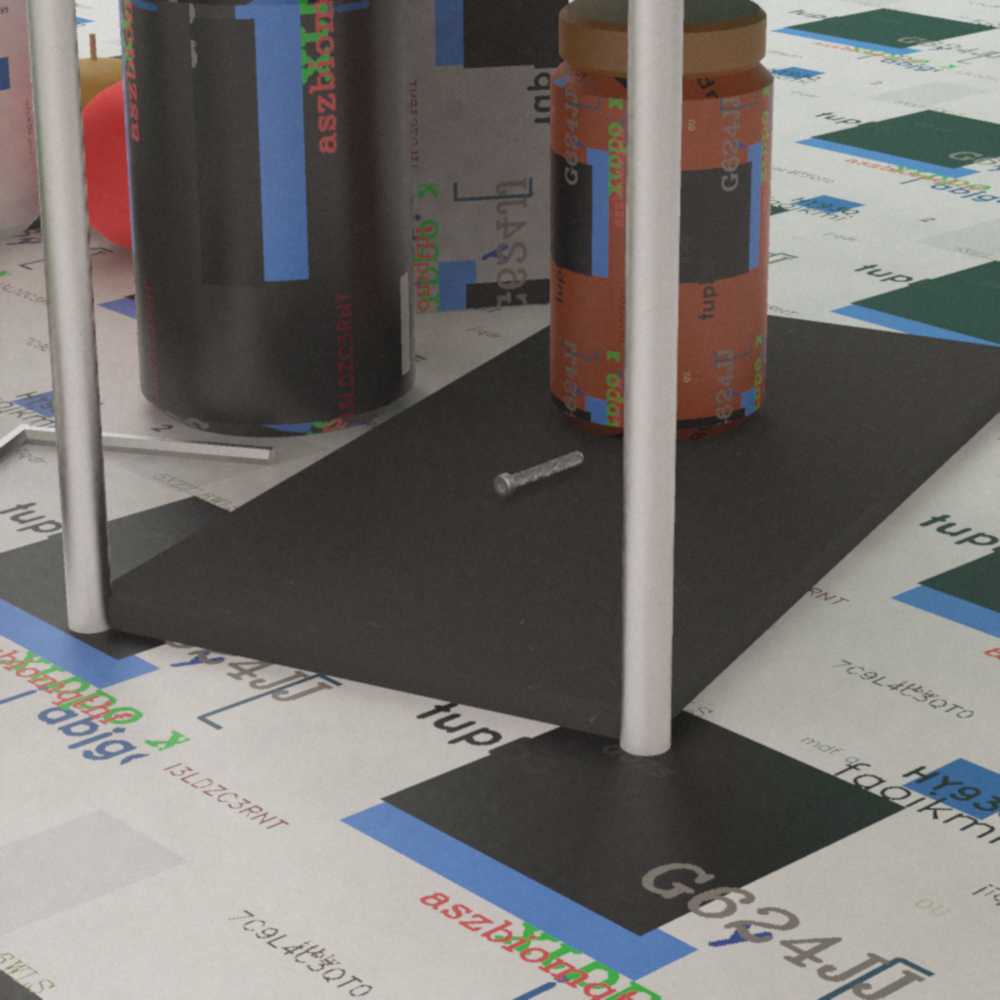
depth of the bolt at (x=535, y=473)
Use inches. Answer: Around 29 in.
Find the distance between the jar at (x=708, y=216) and the bolt at (x=535, y=473). Use inches. Answer: My estimate is 3 in.
Based on this photo, what's the distance between the spot at pixel (x=575, y=21) and the spot at pixel (x=155, y=355) (inches)? Answer: The distance is about 7 in.
I'm trying to figure out if the spot at pixel (x=354, y=779) or the jar at (x=708, y=216) is closer to the camera. Which? Answer: Pretty sure it's the spot at pixel (x=354, y=779).
Camera distance of the spot at pixel (x=155, y=355) (inches)? Answer: Depth: 32 in.
How far is the spot at pixel (x=730, y=413) to the hex key at (x=145, y=446) (inches)? Answer: It comes to 7 in.
Give an estimate of the distance between the spot at pixel (x=350, y=287) and the spot at pixel (x=842, y=447). Use inches. Answer: ~6 in
What depth does the camera see the hex key at (x=145, y=446) at (inches)? Answer: 31 in.
